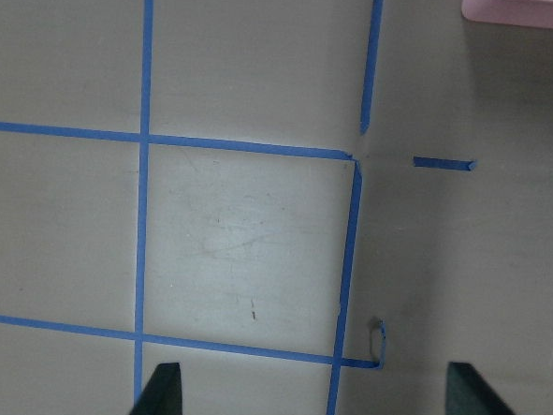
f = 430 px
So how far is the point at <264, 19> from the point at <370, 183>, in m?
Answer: 0.206 meters
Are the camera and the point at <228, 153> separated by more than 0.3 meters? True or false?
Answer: true
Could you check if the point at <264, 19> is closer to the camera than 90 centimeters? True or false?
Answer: true
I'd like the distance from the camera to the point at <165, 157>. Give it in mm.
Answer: It's about 490 millimeters away.
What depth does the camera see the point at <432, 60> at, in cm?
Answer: Close to 44.5 centimeters.
